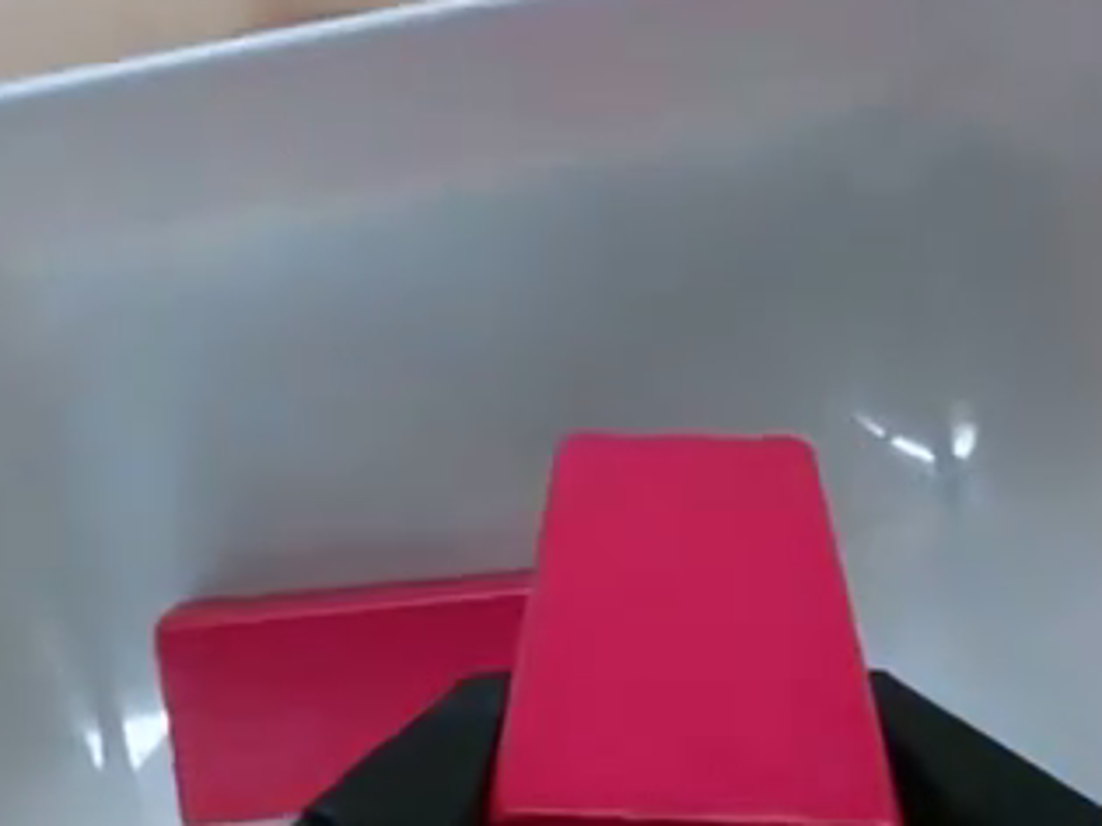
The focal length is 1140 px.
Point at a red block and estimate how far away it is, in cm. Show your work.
Location: (694, 820)
Edge pixels: (501, 745), (881, 765)
Apparent size = √((881 - 501)² + (765 - 745)²) = 381 px
Actual size ≈ 2.8 cm
Distance from the camera = focal length × actual size / apparent size = 1140 × 2.8 / 381 = 8.4 cm
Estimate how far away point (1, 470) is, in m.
0.164
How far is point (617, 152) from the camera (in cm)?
16.6
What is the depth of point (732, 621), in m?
0.096
